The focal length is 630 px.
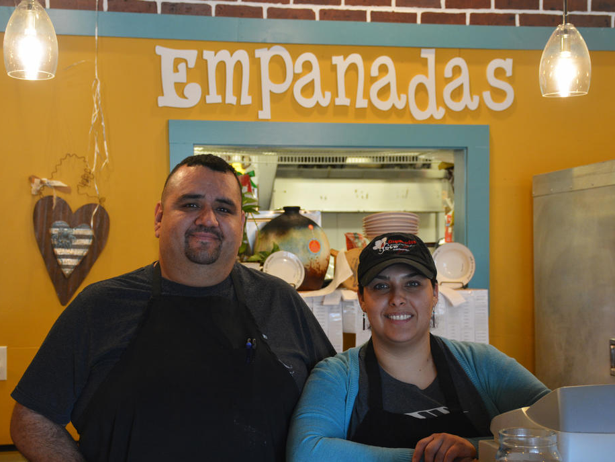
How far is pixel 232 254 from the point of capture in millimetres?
1924

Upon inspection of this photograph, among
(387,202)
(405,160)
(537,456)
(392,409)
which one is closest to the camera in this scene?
(537,456)

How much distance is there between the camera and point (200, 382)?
175 centimetres

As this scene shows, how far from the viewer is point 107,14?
124 inches

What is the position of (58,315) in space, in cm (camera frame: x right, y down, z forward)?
(-122, 41, 310)

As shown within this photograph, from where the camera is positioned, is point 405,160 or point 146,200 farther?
point 405,160

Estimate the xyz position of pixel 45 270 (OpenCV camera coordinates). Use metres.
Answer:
(-1.28, 0.19, 3.11)

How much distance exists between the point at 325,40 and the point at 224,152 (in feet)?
2.79

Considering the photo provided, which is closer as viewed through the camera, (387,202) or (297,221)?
(297,221)

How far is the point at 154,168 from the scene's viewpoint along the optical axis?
3.22 m

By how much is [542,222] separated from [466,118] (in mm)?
676

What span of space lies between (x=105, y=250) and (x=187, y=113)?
0.80 m

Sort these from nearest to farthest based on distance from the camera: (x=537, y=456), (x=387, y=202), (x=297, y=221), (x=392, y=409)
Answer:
(x=537, y=456), (x=392, y=409), (x=297, y=221), (x=387, y=202)

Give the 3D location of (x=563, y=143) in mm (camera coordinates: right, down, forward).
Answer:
(1400, -477, 3470)

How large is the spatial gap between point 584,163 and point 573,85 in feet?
3.77

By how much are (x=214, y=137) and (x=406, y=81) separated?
1.06 meters

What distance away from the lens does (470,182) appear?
3383 millimetres

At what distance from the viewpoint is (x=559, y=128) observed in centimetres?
347

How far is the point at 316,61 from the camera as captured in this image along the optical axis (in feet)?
10.8

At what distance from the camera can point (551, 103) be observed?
3.46 m

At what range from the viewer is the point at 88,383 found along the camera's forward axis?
5.82 ft

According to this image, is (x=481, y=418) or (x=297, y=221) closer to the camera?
(x=481, y=418)

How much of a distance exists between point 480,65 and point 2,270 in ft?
8.73
